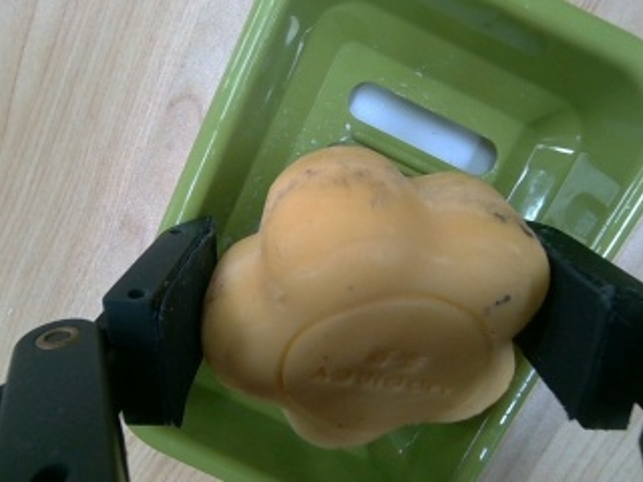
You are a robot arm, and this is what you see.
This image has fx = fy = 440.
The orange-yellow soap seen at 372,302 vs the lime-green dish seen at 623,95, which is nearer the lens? The orange-yellow soap.
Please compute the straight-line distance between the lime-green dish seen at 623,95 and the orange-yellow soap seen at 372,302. Approx. 7.8 cm.
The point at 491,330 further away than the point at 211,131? No.
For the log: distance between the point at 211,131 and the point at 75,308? Approx. 8.4 cm.
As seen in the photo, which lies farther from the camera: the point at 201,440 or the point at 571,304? The point at 201,440.
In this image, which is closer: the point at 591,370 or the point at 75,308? The point at 591,370.
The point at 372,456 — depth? Approx. 12.1 cm.
